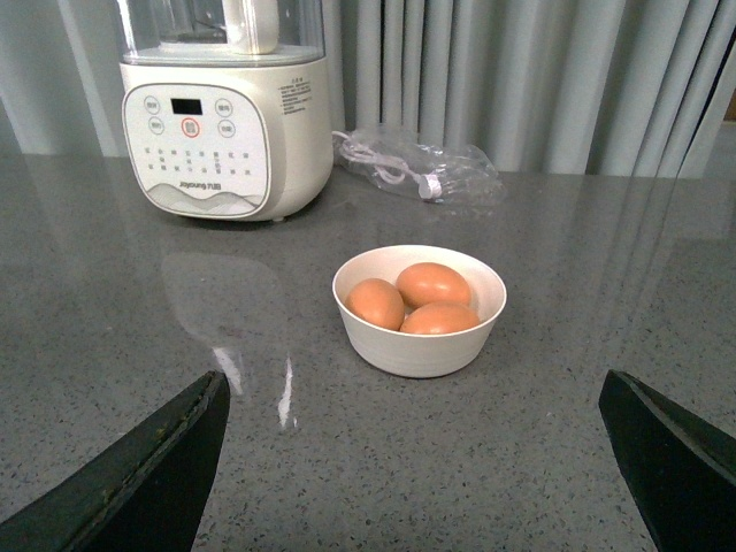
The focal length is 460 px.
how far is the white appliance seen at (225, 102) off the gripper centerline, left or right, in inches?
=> About 5.6 in to the left, I think.
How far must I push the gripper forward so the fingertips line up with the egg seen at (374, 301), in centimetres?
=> 18.5 cm in the pointing direction.
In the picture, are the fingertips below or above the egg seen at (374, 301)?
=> The fingertips appear below the egg seen at (374, 301) in the picture.
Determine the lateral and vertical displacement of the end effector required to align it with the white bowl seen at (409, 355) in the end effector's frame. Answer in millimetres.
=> Go 17 mm to the right and 111 mm down.
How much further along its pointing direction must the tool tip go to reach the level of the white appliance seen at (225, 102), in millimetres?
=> Around 371 mm to go.
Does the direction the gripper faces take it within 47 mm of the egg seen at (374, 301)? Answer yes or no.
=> no
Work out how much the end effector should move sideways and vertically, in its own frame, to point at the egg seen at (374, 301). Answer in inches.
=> To line the gripper up with the egg seen at (374, 301) in its own frame, it should move 0.2 in to the left and 3.8 in down.
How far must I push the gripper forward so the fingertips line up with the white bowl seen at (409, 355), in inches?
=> About 5.8 in, forward only.
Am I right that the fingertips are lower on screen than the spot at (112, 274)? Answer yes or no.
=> Yes.
